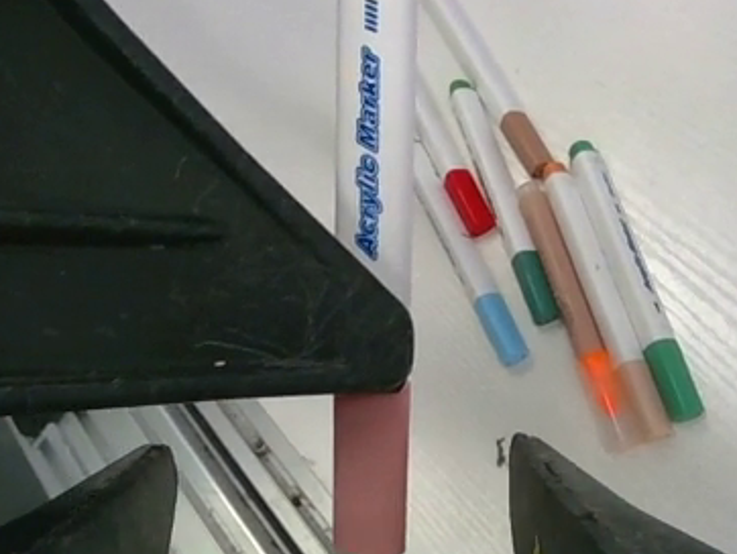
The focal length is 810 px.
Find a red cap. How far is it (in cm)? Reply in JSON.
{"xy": [471, 204], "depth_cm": 35.4}
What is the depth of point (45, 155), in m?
0.10
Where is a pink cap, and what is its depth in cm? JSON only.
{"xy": [371, 424], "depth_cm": 13.2}
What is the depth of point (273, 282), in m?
0.12
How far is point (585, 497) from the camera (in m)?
0.11
